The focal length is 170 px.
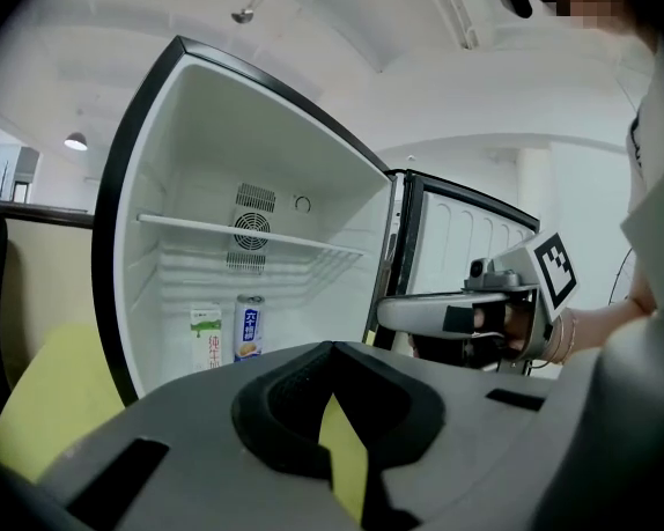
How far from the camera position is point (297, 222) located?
43.1 centimetres

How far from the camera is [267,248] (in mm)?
388

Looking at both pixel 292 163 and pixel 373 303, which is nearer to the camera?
pixel 292 163

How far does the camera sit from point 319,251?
0.453 m

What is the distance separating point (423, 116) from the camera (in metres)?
1.216

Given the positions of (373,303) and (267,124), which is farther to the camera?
(373,303)

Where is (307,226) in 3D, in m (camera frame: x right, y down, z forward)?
(-0.066, -0.104, 0.451)

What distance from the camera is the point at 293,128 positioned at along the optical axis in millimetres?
193

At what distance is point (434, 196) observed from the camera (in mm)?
302

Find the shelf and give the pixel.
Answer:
(250, 237)

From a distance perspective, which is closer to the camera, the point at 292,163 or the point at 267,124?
the point at 267,124

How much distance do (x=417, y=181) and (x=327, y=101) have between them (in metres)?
3.109

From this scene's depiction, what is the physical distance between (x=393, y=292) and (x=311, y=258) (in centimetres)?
23.8

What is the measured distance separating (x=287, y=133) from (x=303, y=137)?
0.077ft

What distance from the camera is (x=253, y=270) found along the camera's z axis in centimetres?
37.9

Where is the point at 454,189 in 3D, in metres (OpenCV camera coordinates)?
(0.250, -0.153, 0.295)

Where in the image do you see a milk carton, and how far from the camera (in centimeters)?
(204, 338), 22.6 centimeters

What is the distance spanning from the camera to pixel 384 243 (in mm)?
343

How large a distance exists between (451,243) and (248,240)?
42.3 cm

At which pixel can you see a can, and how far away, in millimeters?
(250, 330), 272 millimeters
